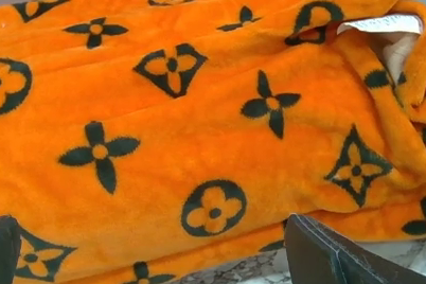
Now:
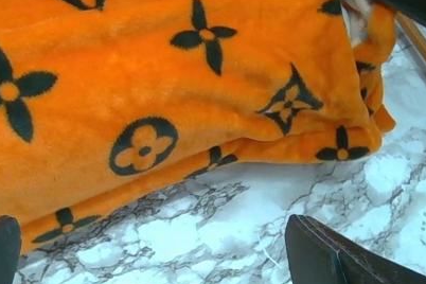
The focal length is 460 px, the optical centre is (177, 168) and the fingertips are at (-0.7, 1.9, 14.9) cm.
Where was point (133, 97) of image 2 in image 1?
[203, 160]
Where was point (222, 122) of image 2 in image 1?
[288, 186]
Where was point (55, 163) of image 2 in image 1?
[132, 215]
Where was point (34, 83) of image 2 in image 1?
[120, 146]
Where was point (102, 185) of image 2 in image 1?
[175, 244]
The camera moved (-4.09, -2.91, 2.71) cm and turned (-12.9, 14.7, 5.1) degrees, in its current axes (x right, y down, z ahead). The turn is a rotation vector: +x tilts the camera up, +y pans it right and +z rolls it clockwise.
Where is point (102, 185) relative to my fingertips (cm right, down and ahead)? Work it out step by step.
In image 1: (175, 244)
Lens distortion: small
Corrected for the turn = (175, 244) rotated by (12.9, -14.7, -5.1) degrees = (57, 145)
Shift in x = 57 - 102 = -45 px
Pixels from centre = 57 - 177 = -120 px
Depth = (focal length * move right - pixels from centre * move ahead) / shift = (460 * (-4.09) - (-120) * 2.71) / (-45) = (-1881.4 - (-325.2)) / (-45) = -1556.2 / (-45) = 34.6 cm
Right of the camera = (x - centre x) * depth / focal length = (102 - 177) * 34.6 / 460 = -5.6 cm
Down from the camera = (y - centre y) * depth / focal length = (185 - 168) * 34.6 / 460 = 1.3 cm
From the fingertips = (right, down, depth) - fingertips = (-5.6, 1.3, 34.6) - (-0.7, 1.9, 14.9) = (-4.9, -0.6, 19.7) cm
Between the fingers? no
